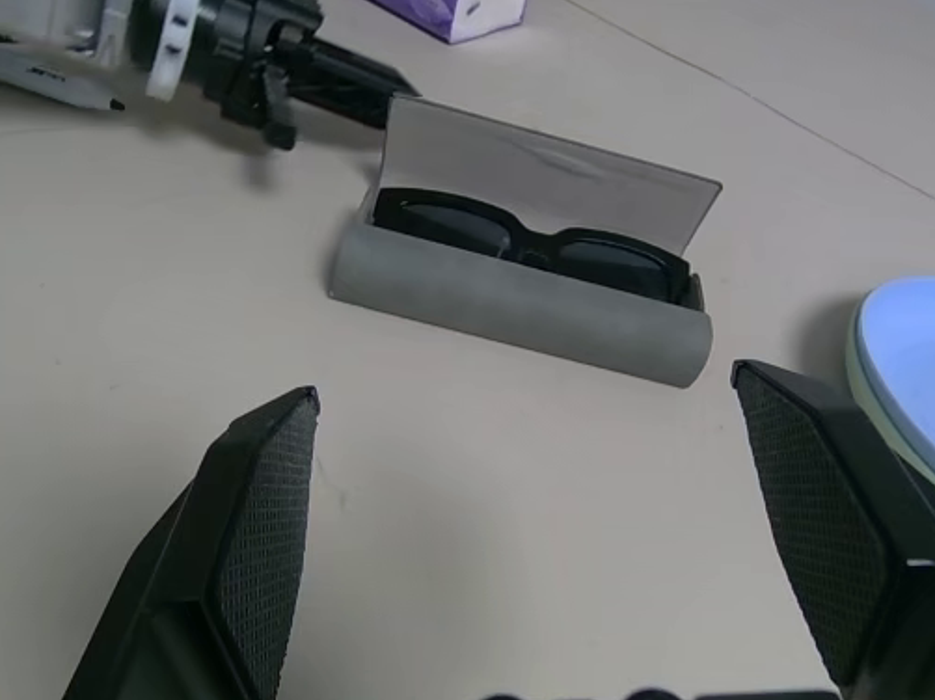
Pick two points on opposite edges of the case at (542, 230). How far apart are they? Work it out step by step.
True size ≈ 9.1 cm
Opposite edges: (511, 344), (567, 141)
Size in pixels = √((567 - 511)² + (344 - 141)²) = 211 px
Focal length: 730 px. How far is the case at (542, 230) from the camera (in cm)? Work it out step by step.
Distance = focal length · true size / size in pixels = 730 · 9.1 / 211 = 31.5 cm
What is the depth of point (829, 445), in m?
0.093
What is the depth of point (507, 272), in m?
0.298
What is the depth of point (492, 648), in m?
0.217
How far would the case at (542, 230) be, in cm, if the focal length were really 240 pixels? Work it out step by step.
Distance = focal length · true size / size in pixels = 240 · 9.1 / 211 = 10.4 cm
